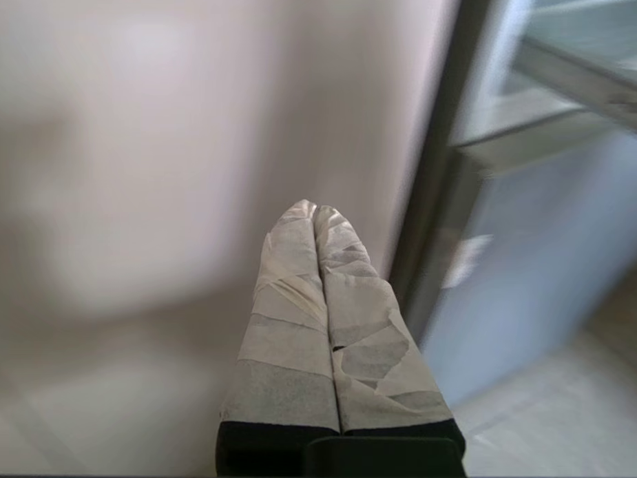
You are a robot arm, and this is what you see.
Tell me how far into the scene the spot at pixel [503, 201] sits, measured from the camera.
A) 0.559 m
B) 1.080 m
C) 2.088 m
A) 0.559 m
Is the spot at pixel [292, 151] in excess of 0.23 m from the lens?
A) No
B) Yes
B) Yes
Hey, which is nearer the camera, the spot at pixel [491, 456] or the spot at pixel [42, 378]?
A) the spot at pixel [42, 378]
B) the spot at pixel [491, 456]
A) the spot at pixel [42, 378]
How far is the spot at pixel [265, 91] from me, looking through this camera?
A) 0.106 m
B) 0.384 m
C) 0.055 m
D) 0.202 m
B) 0.384 m
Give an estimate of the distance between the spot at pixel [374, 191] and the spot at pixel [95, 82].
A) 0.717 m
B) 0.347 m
B) 0.347 m
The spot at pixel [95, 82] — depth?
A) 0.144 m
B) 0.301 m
B) 0.301 m
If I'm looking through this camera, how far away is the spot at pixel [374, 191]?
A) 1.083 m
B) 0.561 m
B) 0.561 m
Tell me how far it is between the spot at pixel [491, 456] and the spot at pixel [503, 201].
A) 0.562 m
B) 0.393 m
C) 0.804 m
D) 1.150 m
C) 0.804 m
